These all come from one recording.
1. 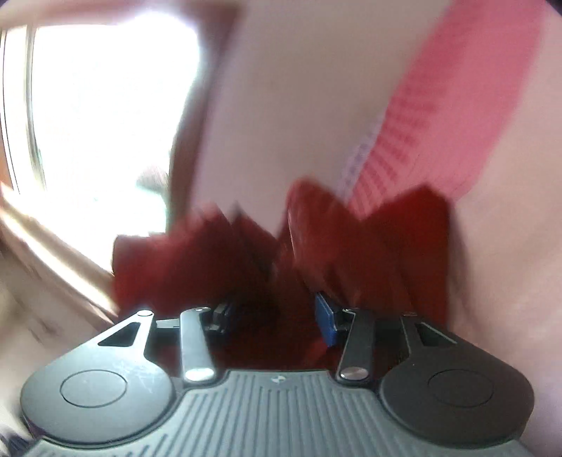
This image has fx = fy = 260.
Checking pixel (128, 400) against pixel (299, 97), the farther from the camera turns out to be pixel (299, 97).
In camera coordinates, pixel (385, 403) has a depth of 4.6 centimeters.
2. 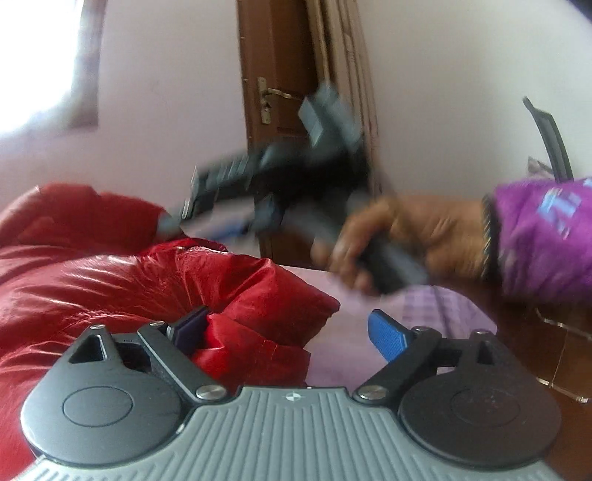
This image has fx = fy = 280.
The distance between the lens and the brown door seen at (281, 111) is 96.5 centimeters.
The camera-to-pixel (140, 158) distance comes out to 56.9 centimeters.
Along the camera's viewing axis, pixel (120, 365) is 6.3 centimeters out.
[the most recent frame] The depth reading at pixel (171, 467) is 3.4 centimeters.
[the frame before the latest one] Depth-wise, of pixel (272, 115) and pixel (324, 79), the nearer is pixel (324, 79).
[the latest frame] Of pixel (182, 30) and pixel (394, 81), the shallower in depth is pixel (182, 30).
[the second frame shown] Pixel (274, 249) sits 100.5 centimeters from the camera.
